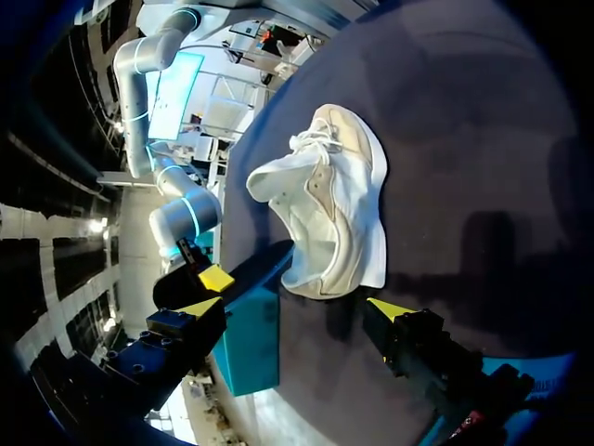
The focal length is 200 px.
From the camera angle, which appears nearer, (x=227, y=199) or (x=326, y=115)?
(x=326, y=115)

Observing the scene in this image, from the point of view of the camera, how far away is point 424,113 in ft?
0.579

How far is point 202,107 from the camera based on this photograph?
10.347 ft

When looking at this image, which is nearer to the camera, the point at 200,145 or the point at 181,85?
the point at 181,85

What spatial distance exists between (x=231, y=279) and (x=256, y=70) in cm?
406.9

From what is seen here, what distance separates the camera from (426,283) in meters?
0.178

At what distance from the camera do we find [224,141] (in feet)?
10.981

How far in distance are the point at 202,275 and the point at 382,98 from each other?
1.135 feet

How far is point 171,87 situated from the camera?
1.341 metres

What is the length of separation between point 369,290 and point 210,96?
3.560 meters

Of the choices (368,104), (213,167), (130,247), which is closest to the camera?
(368,104)

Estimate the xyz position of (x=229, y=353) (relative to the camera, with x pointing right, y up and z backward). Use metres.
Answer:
(-0.152, -0.291, -0.369)

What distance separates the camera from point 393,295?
212 mm

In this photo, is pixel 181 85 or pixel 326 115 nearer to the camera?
pixel 326 115

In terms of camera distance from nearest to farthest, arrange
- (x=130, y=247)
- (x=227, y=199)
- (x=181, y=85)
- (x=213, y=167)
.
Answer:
(x=227, y=199) < (x=181, y=85) < (x=213, y=167) < (x=130, y=247)

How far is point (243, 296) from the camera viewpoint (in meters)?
0.159

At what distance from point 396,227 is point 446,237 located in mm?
68

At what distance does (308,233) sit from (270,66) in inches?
125.73

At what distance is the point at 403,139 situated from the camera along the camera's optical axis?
209 mm

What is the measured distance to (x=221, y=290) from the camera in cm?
18.2

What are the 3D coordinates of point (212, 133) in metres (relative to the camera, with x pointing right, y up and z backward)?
(-1.677, 1.902, -3.383)

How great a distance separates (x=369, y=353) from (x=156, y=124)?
230.6 cm

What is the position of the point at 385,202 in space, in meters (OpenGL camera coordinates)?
(0.117, 0.033, -0.235)
